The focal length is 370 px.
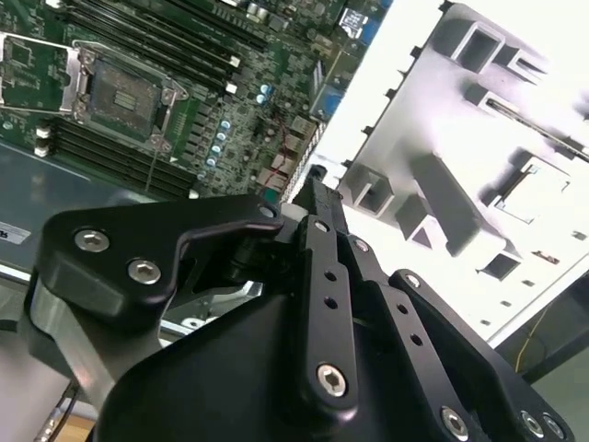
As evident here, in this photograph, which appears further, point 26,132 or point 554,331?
point 554,331

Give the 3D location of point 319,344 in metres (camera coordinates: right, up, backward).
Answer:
(0.005, -0.024, -0.069)

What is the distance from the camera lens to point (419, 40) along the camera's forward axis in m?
0.312

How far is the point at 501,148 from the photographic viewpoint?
355 millimetres

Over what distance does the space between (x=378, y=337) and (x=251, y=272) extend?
4.1 cm

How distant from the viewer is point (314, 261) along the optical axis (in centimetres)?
9.5

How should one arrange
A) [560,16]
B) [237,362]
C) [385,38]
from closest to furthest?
[237,362] < [385,38] < [560,16]

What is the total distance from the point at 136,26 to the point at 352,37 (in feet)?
0.645

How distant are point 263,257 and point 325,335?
4.2cm

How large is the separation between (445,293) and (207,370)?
45.8 cm

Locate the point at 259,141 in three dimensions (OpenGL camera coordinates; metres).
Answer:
(-0.033, 0.074, -0.348)

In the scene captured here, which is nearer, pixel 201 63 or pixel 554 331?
pixel 201 63

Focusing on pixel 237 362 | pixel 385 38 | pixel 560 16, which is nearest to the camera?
pixel 237 362

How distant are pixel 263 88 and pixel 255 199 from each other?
0.226m

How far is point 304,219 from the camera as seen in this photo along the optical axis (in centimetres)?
12.3

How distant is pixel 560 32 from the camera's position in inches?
12.03

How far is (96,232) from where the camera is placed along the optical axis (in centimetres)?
7.4

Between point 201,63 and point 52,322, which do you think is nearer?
point 52,322

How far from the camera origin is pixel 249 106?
0.331 meters

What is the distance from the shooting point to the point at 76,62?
1.006ft

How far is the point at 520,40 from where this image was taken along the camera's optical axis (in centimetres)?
30.8

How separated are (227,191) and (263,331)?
1.028ft

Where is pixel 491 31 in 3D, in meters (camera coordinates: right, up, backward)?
(0.149, 0.141, -0.270)
